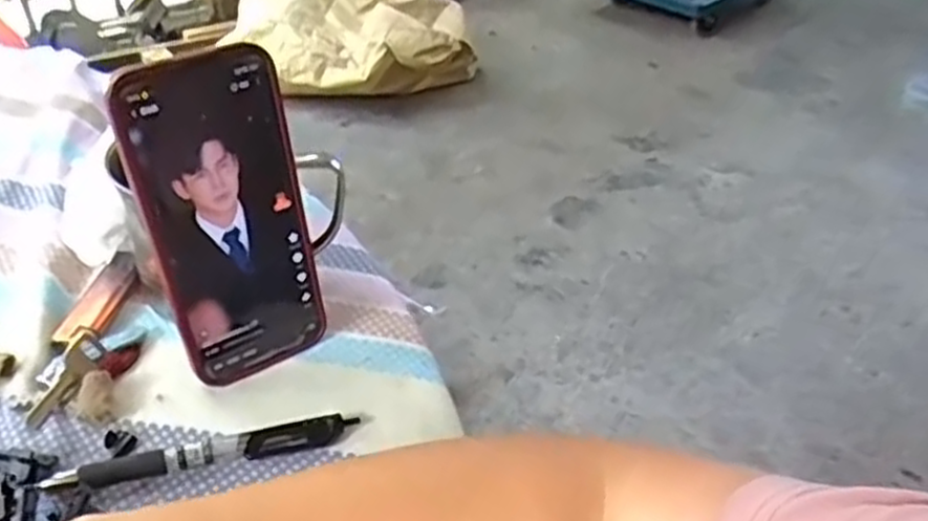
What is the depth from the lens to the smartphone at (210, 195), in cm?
38.6
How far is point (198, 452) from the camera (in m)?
0.379
